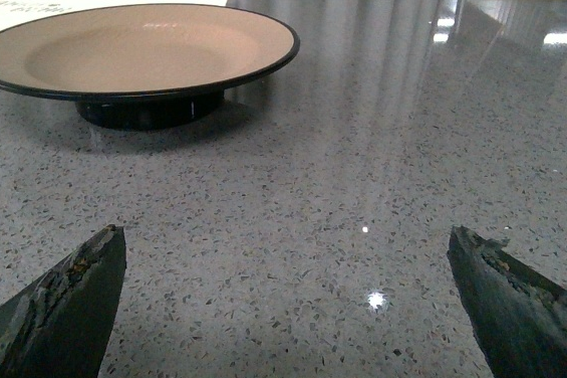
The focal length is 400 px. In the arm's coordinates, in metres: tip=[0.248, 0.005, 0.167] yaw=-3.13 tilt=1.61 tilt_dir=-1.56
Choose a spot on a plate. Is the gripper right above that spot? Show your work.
Plate: at (121, 60)
Spot straight below the gripper: (275, 376)
Error right in the image ≈ -0.111 m
Error up in the image ≈ 0.245 m
Image right, in the arm's axes = (cos(yaw), sin(yaw)) = (cos(-3.13), sin(-3.13)) = (-1.000, -0.012)
Image up, in the arm's axes = (-sin(yaw), cos(yaw)) = (0.012, -1.000)
Move = error right × image right + error up × image up = -0.111 × (-1.000, -0.012) + 0.245 × (0.012, -1.000) = (0.114, -0.244) m
Goal = tip + move = (0.248, 0.005) + (0.114, -0.244) = (0.362, -0.239) m
Length of the move = √(0.114² + (-0.244)²) = 0.269 m
Lined up (within 0.02 m)? 0.269 ≥ 0.02, so no
